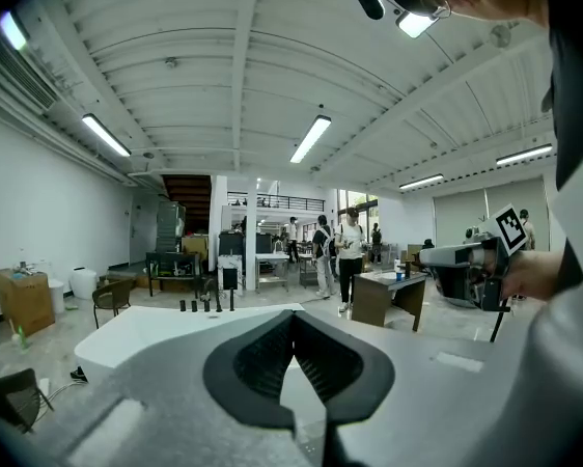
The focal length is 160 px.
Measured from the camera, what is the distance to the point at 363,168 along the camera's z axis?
3512 mm

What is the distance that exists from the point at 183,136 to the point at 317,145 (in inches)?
94.14

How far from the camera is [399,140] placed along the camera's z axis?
223.2cm

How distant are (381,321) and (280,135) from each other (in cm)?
292.5

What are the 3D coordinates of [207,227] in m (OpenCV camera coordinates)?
(-2.269, -0.159, 3.963)

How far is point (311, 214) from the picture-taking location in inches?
183.86

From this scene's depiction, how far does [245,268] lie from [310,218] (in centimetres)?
244.4

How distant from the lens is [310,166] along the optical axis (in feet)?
11.719

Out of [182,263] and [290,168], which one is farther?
[290,168]

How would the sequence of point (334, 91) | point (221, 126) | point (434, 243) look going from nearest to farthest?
point (334, 91) → point (221, 126) → point (434, 243)

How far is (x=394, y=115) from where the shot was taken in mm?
1502

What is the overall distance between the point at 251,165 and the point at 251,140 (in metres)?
0.926

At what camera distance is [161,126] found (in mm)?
1712

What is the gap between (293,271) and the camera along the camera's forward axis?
416.8cm

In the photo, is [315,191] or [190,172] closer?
[190,172]

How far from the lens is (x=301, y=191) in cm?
471.2

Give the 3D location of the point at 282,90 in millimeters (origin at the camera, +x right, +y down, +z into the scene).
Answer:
(-100, -1677, 1467)
